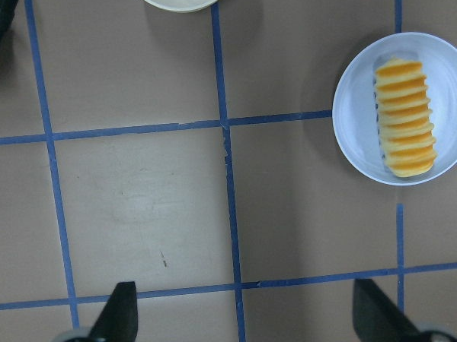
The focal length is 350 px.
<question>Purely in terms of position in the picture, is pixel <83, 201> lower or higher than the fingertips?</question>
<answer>higher</answer>
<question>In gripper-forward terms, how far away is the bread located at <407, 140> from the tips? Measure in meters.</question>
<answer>0.299</answer>
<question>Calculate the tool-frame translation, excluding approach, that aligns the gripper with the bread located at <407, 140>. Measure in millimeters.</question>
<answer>right 229; up 50</answer>
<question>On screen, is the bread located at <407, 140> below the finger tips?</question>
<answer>no</answer>
